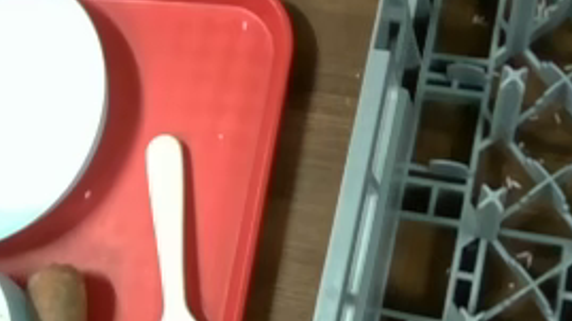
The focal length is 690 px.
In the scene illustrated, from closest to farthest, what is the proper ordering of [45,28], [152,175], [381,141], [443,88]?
1. [381,141]
2. [443,88]
3. [152,175]
4. [45,28]

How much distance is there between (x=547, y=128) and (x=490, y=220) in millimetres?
90

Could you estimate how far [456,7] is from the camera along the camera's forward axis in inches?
15.43

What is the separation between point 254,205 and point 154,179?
6.6 centimetres

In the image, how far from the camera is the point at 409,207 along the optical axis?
36.7 cm

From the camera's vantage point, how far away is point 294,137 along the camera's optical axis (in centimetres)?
40.2

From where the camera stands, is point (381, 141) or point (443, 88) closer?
point (381, 141)

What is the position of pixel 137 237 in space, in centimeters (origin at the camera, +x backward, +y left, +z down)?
(-40.9, 8.7, 4.6)

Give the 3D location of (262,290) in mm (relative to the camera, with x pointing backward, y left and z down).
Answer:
(-383, 12, 73)

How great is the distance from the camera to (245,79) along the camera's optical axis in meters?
0.419

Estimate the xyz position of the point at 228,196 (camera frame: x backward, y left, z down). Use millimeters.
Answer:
(-401, 33, 21)

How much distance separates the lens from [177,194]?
40.4 cm

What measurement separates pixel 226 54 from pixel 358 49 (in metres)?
0.081

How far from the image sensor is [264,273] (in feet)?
1.264

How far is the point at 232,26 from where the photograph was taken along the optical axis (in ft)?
1.410

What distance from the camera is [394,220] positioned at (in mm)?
348

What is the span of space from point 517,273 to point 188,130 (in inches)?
8.10

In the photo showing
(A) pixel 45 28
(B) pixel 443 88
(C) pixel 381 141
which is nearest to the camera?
(C) pixel 381 141

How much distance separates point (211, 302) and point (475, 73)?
19.1 cm

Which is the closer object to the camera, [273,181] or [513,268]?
[513,268]

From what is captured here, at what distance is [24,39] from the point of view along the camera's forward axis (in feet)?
1.519

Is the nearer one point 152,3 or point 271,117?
point 271,117
